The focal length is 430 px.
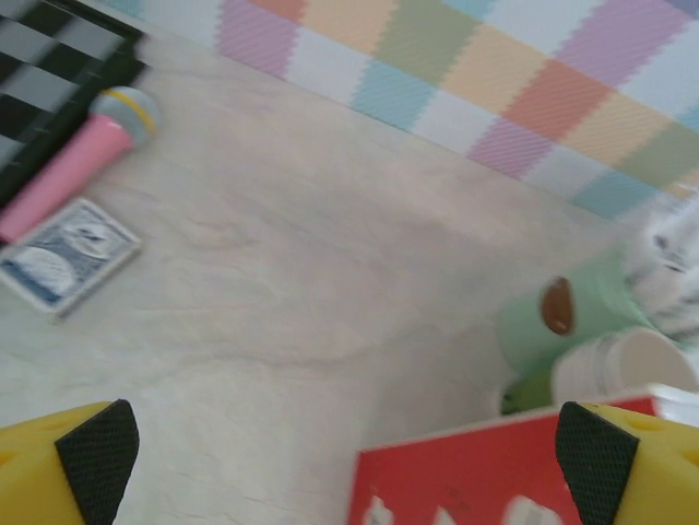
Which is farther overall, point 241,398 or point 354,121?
point 354,121

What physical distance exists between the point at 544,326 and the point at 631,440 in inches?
14.81

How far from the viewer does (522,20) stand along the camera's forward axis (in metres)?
0.432

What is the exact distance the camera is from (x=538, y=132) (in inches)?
21.33

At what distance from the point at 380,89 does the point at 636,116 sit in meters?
0.303

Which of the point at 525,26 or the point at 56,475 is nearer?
the point at 56,475

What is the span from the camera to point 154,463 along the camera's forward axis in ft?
1.029

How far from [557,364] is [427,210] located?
23.7cm

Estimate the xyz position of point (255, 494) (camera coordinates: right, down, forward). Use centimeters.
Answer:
(-6.8, 17.7, 32.7)

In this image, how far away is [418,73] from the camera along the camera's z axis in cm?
50.2

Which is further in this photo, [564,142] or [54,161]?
[564,142]

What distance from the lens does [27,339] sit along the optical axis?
320 mm

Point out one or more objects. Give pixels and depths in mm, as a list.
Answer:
- card deck (69, 255): 339 mm
- pink microphone (76, 164): 361 mm

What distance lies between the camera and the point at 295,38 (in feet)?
1.606

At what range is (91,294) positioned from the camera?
0.350 m

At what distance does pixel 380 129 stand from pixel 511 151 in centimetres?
18.0

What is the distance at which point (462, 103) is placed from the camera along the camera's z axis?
1.721 feet

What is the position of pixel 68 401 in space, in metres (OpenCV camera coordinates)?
(-0.202, 0.101, 0.312)
